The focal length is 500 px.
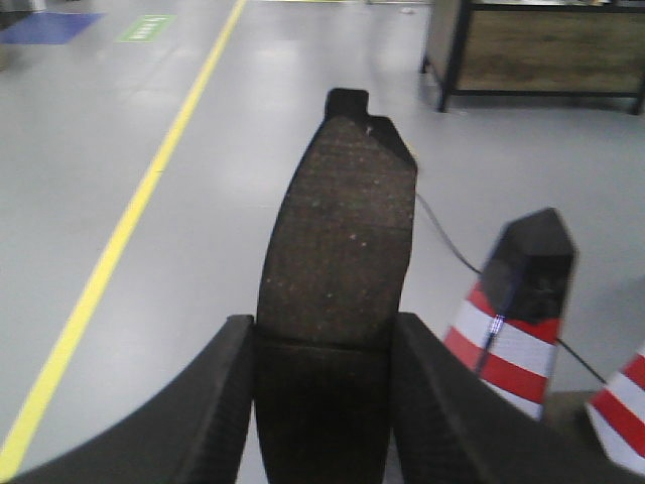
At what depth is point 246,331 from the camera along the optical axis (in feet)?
0.375

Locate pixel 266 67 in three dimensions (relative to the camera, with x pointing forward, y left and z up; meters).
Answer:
(3.240, 0.353, 1.033)

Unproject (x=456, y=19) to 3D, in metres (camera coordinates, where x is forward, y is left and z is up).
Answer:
(2.445, -0.659, 1.009)

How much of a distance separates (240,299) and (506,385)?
2.841ft

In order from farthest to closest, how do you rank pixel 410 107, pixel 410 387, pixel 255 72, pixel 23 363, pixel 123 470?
pixel 255 72
pixel 410 107
pixel 23 363
pixel 410 387
pixel 123 470

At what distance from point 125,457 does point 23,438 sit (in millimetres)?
1344

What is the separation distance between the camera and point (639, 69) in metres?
2.557

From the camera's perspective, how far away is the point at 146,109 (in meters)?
2.653

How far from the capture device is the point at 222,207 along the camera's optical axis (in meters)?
1.927

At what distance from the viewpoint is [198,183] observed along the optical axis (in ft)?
6.775

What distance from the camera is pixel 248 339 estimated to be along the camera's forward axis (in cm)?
11.5

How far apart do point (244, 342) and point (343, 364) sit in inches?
0.98

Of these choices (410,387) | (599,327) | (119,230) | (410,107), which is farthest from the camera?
(410,107)

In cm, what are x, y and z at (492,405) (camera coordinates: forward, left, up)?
(8.2, -2.8, -2.9)

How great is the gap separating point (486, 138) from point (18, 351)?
2.116 meters

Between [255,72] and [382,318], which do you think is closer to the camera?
[382,318]

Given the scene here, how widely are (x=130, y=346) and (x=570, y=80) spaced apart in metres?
2.446

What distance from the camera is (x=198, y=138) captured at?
7.849ft

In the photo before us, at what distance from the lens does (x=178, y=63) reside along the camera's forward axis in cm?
326.9

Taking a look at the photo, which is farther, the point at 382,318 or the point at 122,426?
the point at 382,318

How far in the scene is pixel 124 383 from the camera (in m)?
1.273

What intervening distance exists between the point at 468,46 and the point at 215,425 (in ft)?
8.868

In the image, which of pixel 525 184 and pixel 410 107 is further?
pixel 410 107
